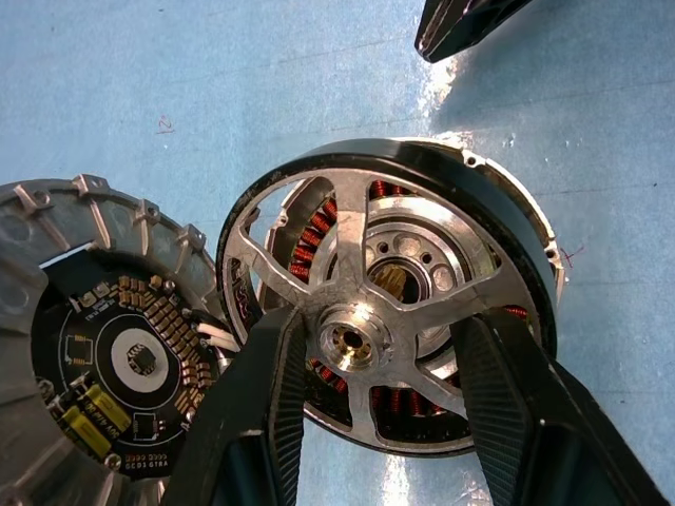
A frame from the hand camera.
The spot at pixel (597, 177): less than 0.078 m from camera? Yes or no? Answer: no
does the camera sit more than 0.1 m from the spot at pixel (464, 54)
Yes or no? Answer: yes
Has the spot at pixel (441, 306) got more than 0.2 m of space between it and the camera? Yes or no? Answer: no
